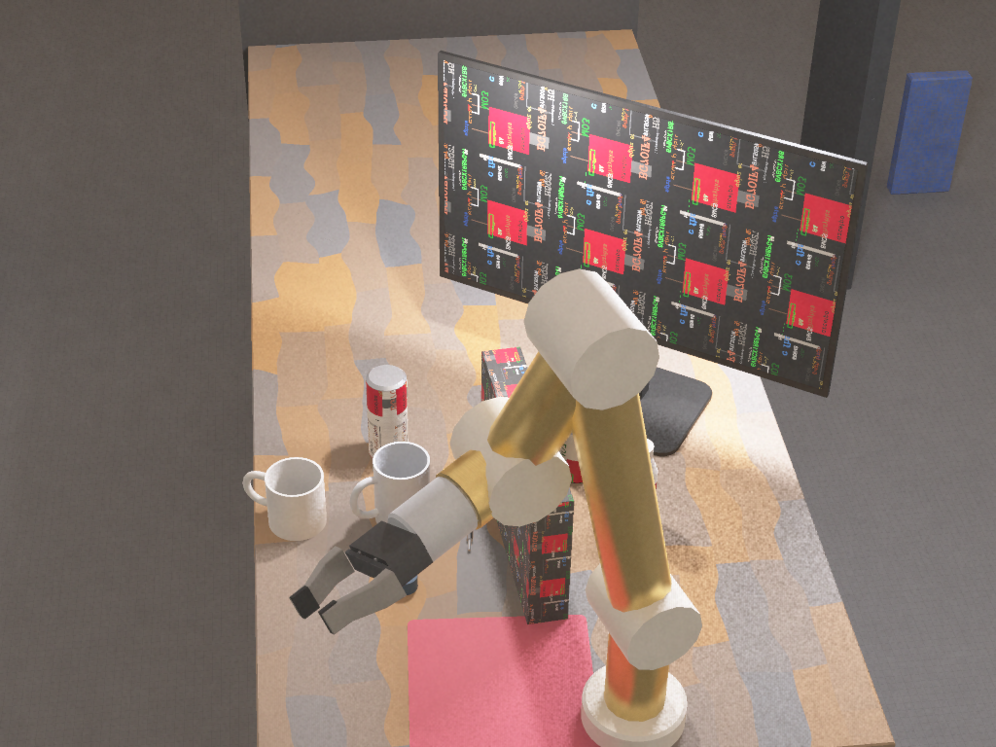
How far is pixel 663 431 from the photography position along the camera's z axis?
2394mm

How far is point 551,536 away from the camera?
2039 mm

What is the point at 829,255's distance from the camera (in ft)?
7.06

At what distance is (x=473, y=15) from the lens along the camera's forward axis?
3253mm

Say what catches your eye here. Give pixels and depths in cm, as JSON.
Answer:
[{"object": "can", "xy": [386, 407], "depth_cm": 228.1}]

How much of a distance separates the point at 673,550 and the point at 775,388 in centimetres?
156.3

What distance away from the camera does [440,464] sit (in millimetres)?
2350

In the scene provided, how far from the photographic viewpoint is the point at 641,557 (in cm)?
179.2

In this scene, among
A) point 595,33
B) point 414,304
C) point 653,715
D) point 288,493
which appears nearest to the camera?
point 653,715

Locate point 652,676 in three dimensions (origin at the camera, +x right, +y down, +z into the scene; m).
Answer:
(0.168, 0.331, 1.923)

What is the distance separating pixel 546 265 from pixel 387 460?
1.157 feet

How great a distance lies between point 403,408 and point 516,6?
47.56 inches

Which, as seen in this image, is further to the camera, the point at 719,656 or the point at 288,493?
the point at 288,493

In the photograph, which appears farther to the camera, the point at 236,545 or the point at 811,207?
the point at 236,545

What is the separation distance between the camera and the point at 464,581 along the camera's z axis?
2182 mm

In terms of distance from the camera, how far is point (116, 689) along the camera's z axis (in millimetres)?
3068

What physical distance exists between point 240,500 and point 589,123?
1493 millimetres

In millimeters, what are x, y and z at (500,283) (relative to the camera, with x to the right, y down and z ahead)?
(3, -124, 2432)
